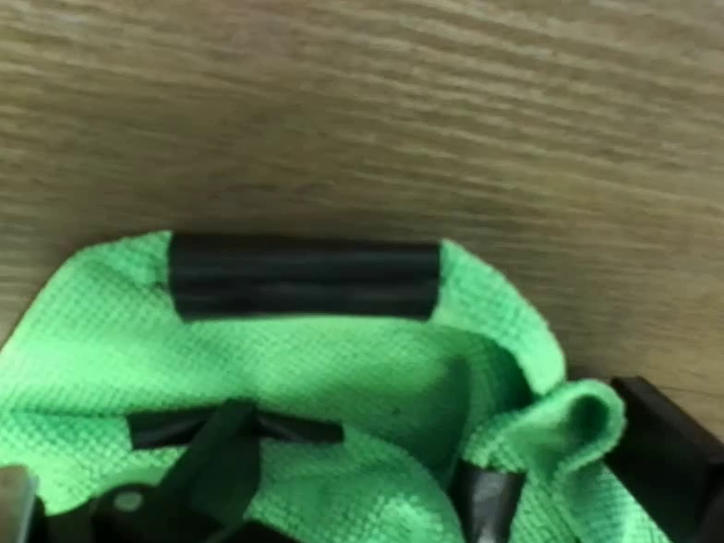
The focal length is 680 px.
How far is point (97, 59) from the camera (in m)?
0.116
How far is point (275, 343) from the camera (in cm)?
14.2
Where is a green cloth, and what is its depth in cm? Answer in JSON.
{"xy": [443, 389], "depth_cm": 15.1}
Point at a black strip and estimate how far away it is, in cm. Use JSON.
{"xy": [242, 275], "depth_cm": 12.7}
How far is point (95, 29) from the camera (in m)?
0.114
